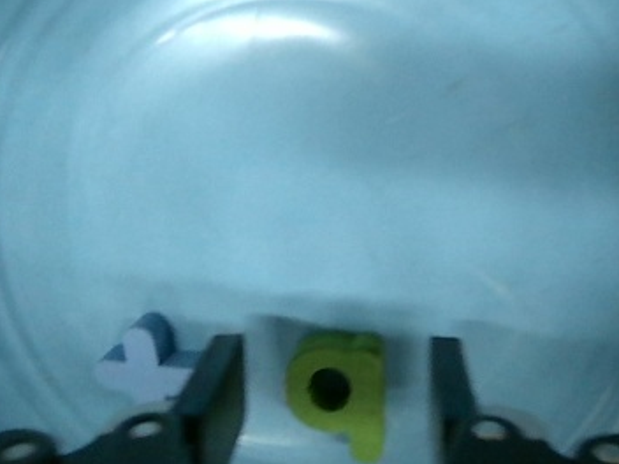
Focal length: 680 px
### What left-right shift would put the TCP in line with the blue plate located at (303, 64)?
left 0.7 centimeters

### Along the gripper's pointing direction, how far is the fingertip plane from the green lowercase letter located at (340, 391)?
0.6 centimeters

### Which one, up or down in the camera frame, makes the tool point straight at the blue plate located at (303, 64)?
up

